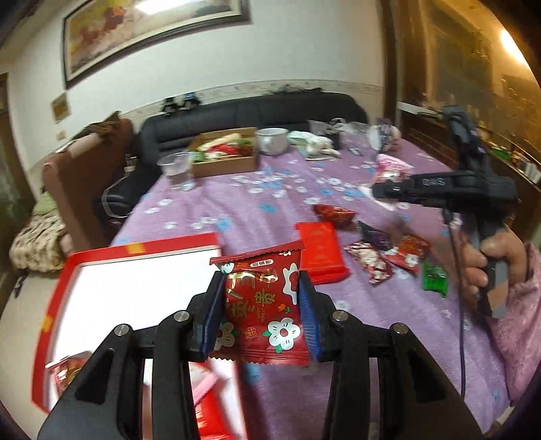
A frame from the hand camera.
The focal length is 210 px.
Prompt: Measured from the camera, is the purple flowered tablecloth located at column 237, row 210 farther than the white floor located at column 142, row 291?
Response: yes

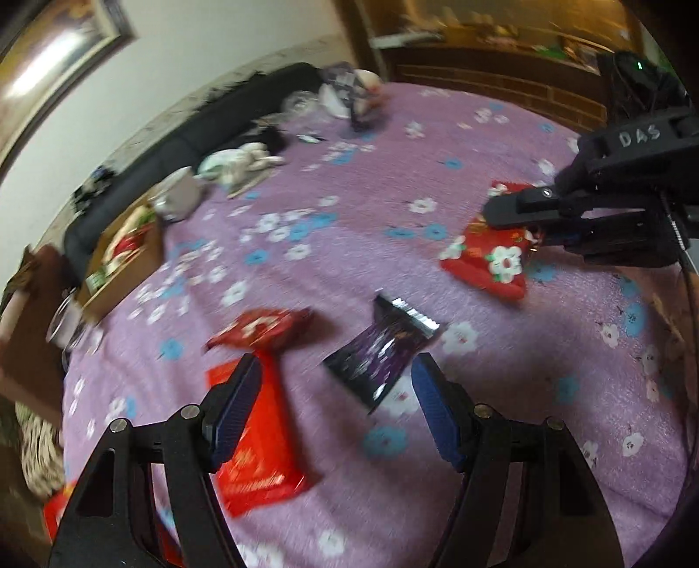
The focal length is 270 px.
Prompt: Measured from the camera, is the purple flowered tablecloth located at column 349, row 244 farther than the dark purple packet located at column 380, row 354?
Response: yes

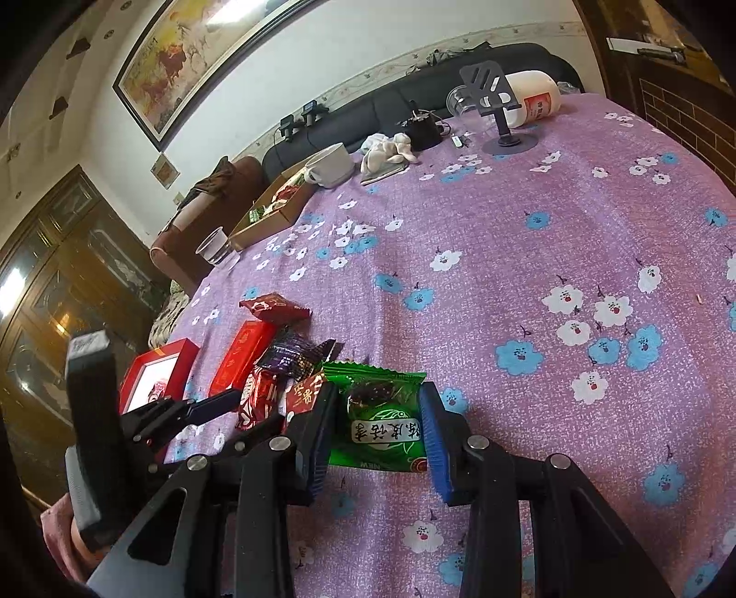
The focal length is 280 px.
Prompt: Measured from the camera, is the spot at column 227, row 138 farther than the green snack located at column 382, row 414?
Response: yes

